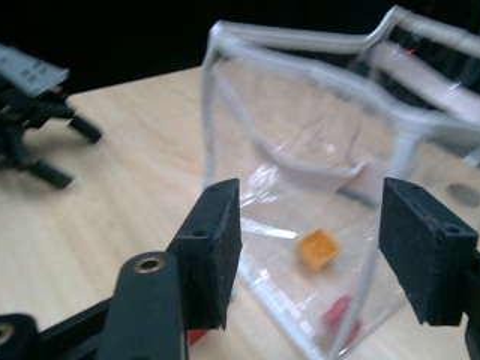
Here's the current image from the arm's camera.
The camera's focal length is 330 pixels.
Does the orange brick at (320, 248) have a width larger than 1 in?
yes
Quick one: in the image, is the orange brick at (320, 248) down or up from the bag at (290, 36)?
down
